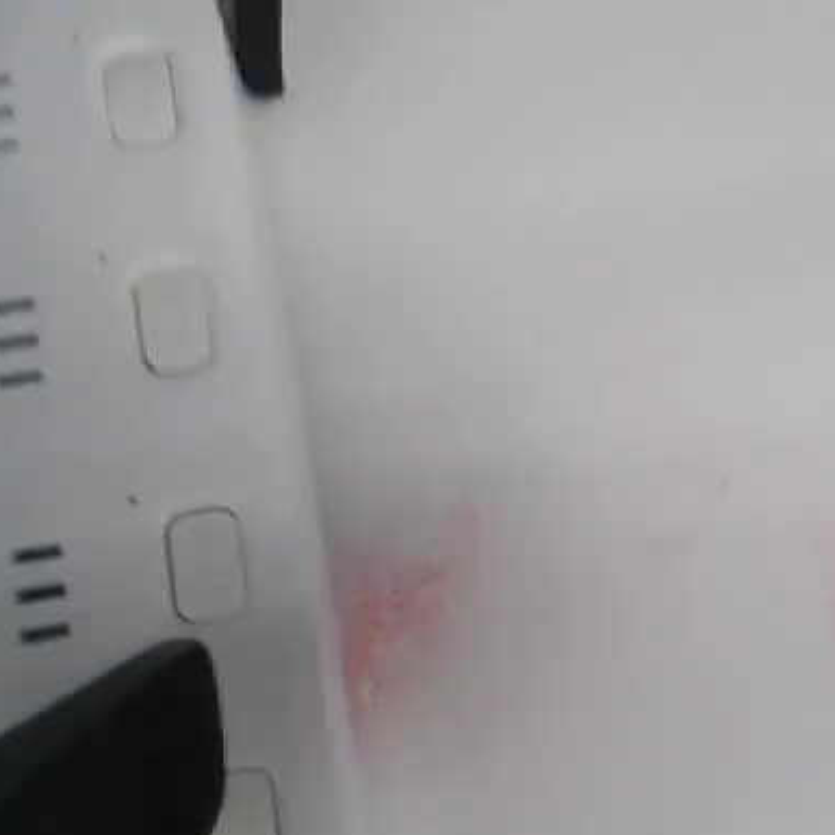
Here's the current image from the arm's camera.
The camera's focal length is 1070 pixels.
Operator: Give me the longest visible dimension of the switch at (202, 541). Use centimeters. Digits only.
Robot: 1.8
